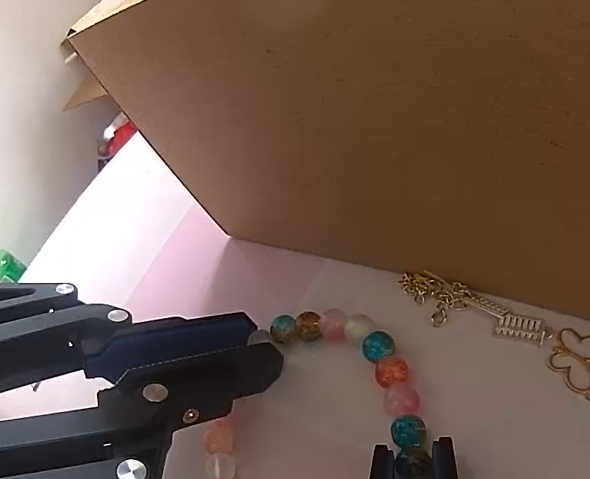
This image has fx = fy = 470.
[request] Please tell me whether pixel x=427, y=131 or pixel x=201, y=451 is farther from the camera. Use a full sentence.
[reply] In terms of distance to the camera, between pixel x=427, y=131 and pixel x=201, y=451 the larger belongs to pixel x=201, y=451.
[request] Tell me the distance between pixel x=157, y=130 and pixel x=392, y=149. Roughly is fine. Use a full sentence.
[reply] The real-world distance between pixel x=157, y=130 and pixel x=392, y=149 is approximately 8 centimeters.
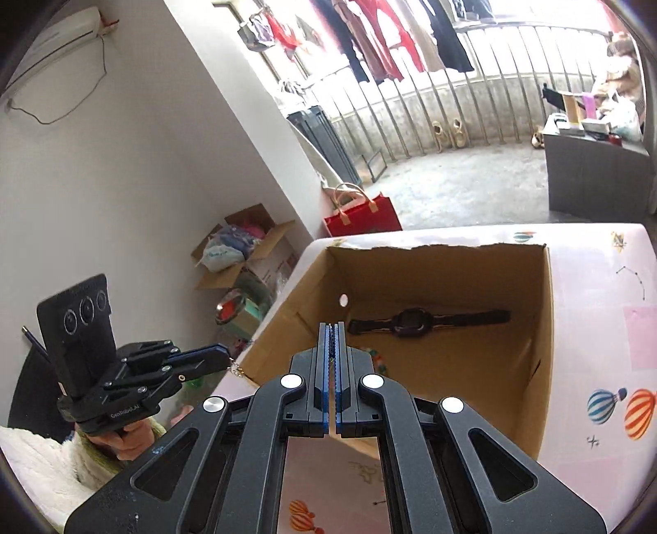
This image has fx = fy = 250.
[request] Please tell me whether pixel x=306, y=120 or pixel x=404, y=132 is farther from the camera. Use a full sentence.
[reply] In terms of distance to the camera, between pixel x=306, y=120 and pixel x=404, y=132 the larger belongs to pixel x=404, y=132.
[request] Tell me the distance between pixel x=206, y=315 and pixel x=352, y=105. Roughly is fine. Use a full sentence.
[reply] The real-world distance between pixel x=206, y=315 and pixel x=352, y=105 is approximately 197 centimeters.
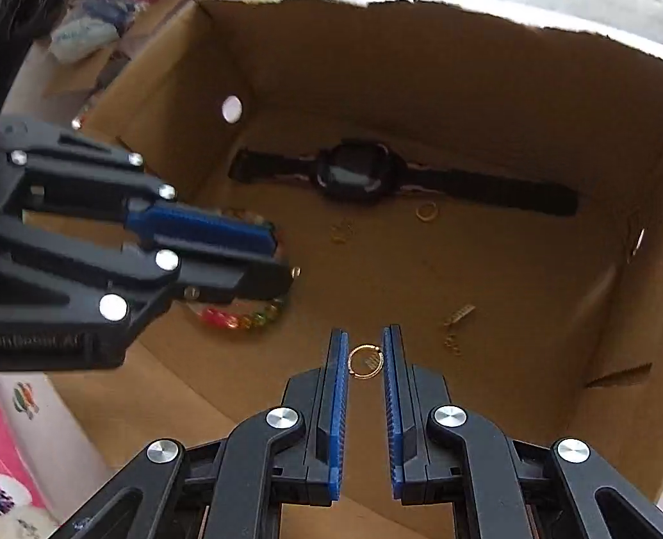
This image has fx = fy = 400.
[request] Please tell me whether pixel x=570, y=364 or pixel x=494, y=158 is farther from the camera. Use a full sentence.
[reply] In terms of distance to the camera, between pixel x=570, y=364 and pixel x=494, y=158 the larger belongs to pixel x=494, y=158.
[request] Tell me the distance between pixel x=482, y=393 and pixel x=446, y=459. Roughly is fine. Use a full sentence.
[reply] The real-world distance between pixel x=482, y=393 and pixel x=446, y=459 is approximately 13 centimeters.
